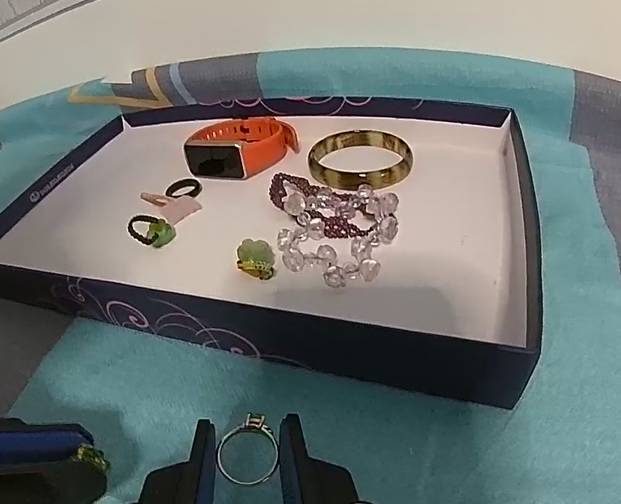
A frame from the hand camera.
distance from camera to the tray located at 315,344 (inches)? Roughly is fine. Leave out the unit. 6
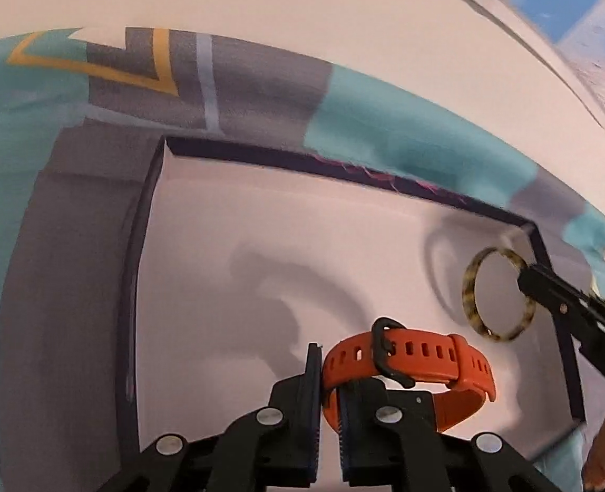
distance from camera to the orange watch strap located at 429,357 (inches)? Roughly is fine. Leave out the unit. 3
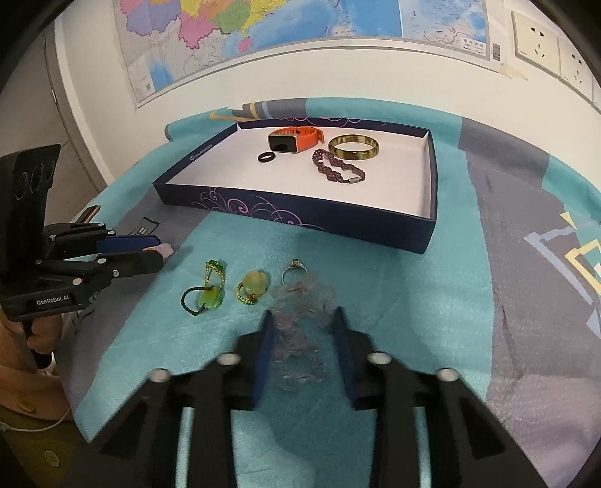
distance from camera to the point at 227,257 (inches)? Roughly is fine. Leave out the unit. 7
